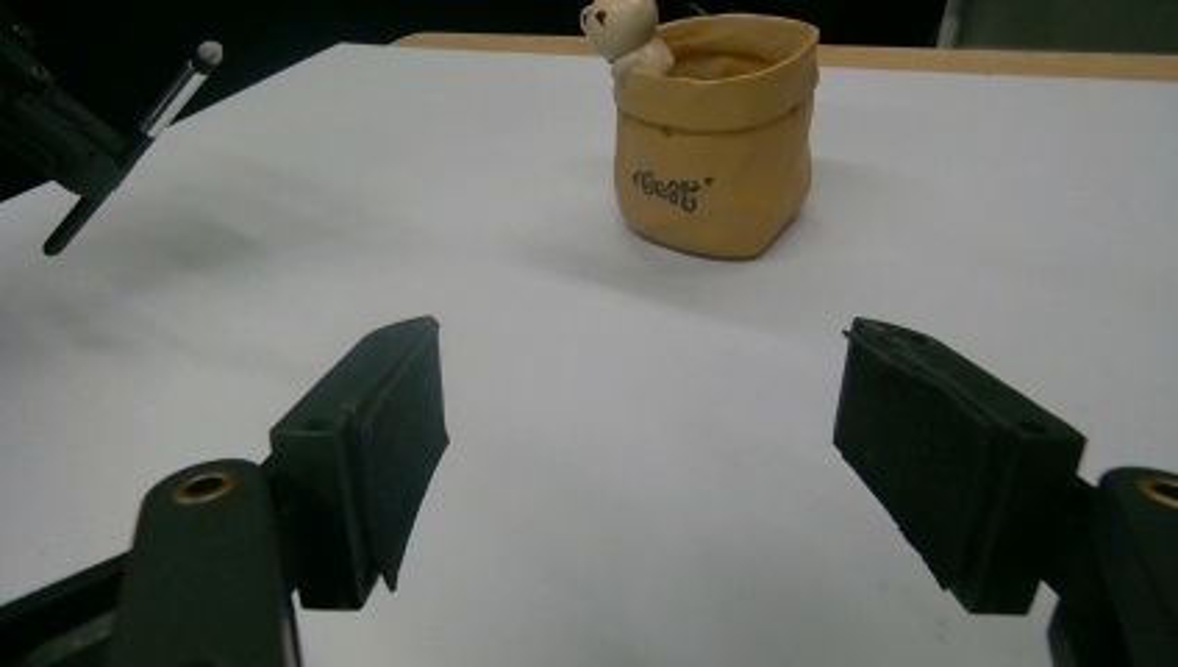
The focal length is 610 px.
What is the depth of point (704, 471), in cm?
18.2
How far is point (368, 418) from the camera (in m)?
0.069
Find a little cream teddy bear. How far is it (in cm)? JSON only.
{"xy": [643, 54], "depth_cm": 22.2}
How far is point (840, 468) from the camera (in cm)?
17.5
